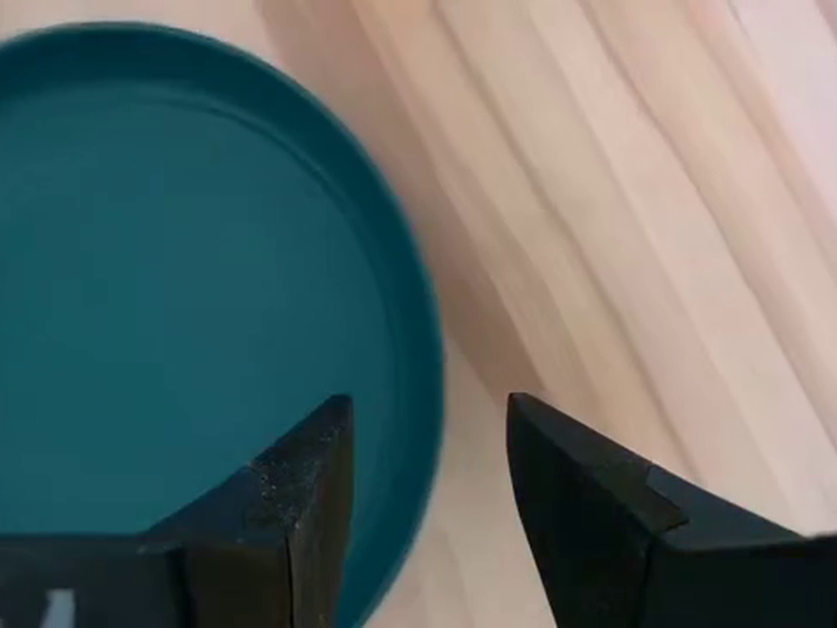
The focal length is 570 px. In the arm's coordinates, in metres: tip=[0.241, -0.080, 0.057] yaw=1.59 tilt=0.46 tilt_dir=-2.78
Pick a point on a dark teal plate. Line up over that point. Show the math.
Dark teal plate: at (126, 267)
Going straight down, the gripper lands at: (449, 400)
Offset right in the image ≈ -0.106 m
Offset up in the image ≈ 0.042 m
Image right, in the arm's axes = (cos(yaw), sin(yaw)) = (cos(1.59), sin(1.59)) = (-0.019, 1.000)
Image up, in the arm's axes = (-sin(yaw), cos(yaw)) = (-1.000, -0.019)
Move = offset right × image right + offset up × image up = -0.106 × (-0.019, 1.000) + 0.042 × (-1.000, -0.019) = (-0.040, -0.107) m
New position = tip + move = (0.241, -0.080) + (-0.040, -0.107) = (0.201, -0.187) m
Distance to move = √((-0.040)² + (-0.107)²) = 0.114 m
Already lined up (within 0.02 m)? 0.114 ≥ 0.02, so no
